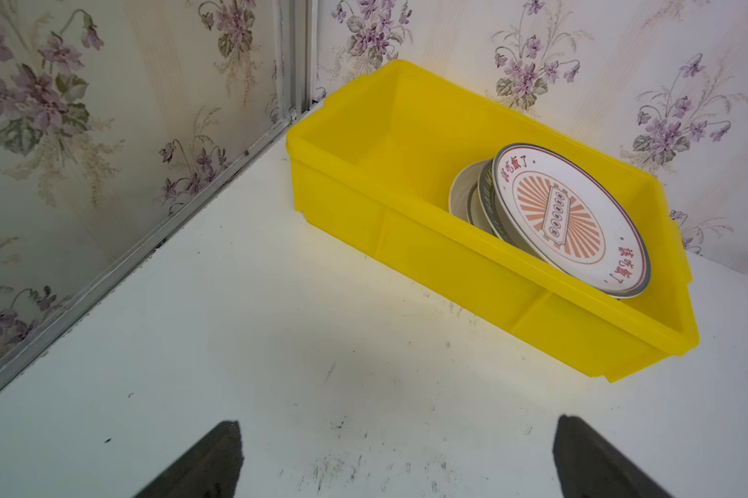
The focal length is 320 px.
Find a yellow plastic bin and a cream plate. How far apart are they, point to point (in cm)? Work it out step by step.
Yellow plastic bin: at (380, 152), depth ≈ 45.3 cm
Cream plate: at (572, 222), depth ≈ 32.8 cm
Gap across the image ≈ 22.8 cm
Depth gap = 45.3 − 32.8 = 12.5 cm
Total distance = √(gap across the image² + depth gap²) = √(22.8² + 12.5²) = 26.0 cm
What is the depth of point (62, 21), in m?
0.23
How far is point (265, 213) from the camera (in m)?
0.35
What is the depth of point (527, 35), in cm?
43.2
